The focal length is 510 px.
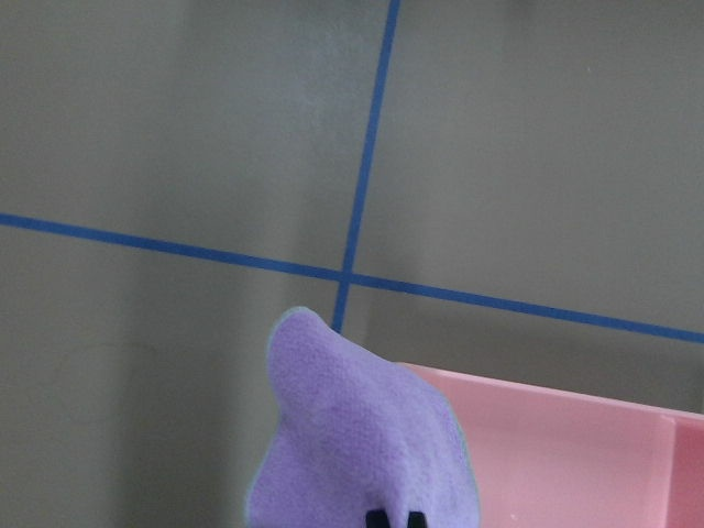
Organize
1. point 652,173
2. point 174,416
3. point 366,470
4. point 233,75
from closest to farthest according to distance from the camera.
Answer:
point 366,470 → point 174,416 → point 233,75 → point 652,173

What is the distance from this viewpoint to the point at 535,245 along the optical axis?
498mm

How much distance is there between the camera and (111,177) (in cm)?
46.0

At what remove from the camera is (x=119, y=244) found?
45.4cm

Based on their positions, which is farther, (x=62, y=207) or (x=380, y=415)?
(x=62, y=207)

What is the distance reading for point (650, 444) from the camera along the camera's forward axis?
48.4 cm

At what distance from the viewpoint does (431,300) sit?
48.0 cm

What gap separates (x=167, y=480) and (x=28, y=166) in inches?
11.93

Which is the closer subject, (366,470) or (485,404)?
(366,470)

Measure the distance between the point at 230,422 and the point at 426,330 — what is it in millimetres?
195

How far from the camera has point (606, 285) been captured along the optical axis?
0.502 m

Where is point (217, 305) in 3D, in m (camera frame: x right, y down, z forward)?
(-0.123, 0.039, 0.458)

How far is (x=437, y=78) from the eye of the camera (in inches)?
19.95

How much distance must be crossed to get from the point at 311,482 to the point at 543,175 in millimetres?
406

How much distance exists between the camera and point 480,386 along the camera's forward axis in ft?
1.553

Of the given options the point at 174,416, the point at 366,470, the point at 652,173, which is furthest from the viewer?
the point at 652,173

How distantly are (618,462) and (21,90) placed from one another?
2.134ft

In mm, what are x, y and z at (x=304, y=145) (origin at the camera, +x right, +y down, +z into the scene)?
(-47, -111, 483)

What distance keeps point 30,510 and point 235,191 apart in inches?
12.65

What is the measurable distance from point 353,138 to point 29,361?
35.0 cm

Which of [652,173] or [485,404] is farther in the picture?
[652,173]

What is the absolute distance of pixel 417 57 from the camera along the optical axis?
0.507 metres

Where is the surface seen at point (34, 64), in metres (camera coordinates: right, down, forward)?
(-0.292, -0.182, 0.464)
